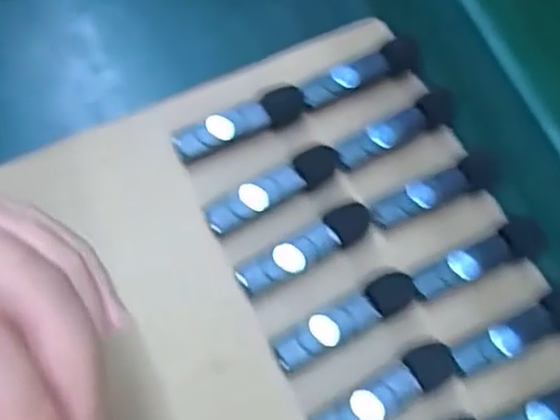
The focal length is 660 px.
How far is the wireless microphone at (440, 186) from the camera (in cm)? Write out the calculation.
Edges: (372, 222), (494, 164)
Physical span parallel to the image plane ≈ 6.1 cm
Apparent span = √((494 − 372)² + (222 − 164)²) = 135 px
Distance from the camera = focal length × physical span / apparent span = 660 × 6.1 / 135 = 29.8 cm
